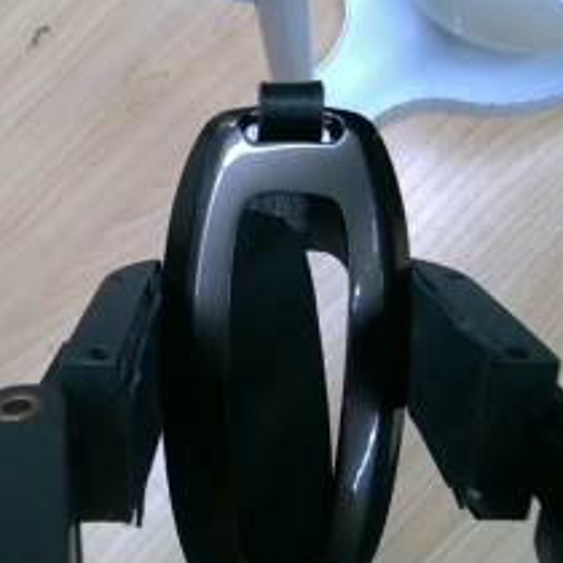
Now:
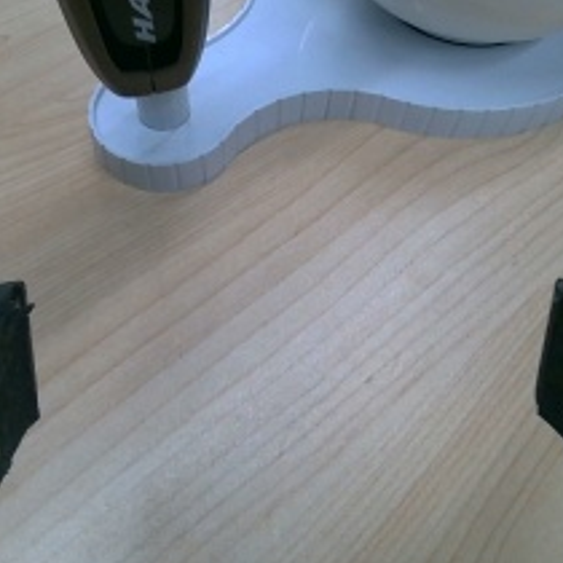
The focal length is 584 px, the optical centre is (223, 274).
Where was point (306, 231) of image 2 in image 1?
[405, 205]
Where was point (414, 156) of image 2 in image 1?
[477, 136]
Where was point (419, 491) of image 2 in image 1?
hidden
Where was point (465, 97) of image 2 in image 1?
[513, 88]
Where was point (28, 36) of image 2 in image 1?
[182, 70]
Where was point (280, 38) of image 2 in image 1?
[372, 54]
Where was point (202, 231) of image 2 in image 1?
hidden
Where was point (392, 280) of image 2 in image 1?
[465, 233]
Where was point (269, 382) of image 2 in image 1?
hidden
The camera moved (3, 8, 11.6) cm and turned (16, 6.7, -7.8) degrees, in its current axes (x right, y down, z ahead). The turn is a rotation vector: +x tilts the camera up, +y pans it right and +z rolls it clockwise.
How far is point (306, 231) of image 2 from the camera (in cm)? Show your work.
Same point in image 1: (405, 205)
Lens distortion: small
Without the rotation = (405, 205) rotated by (-16, -6.7, 7.8) degrees = (330, 389)
Disparity in y = 389 - 231 = 158 px
Pixels from centre = 389 - 274 = 115 px
Depth = (focal length * move down - pixels from centre * move ahead) / disparity = (584 * 8 - 115 * 11.6) / 158 = (4672 - 1334) / 158 = 3338 / 158 = 21.1 cm
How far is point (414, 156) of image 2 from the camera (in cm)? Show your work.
Same point in image 1: (477, 136)
Lens distortion: small
Without the rotation = (477, 136) rotated by (-16, -6.7, 7.8) degrees = (400, 332)
Disparity in y = 332 - 156 = 176 px
Pixels from centre = 332 - 274 = 58 px
Depth = (focal length * move down - pixels from centre * move ahead) / disparity = (584 * 8 - 58 * 11.6) / 176 = (4672 - 672.8) / 176 = 3999.2 / 176 = 22.7 cm
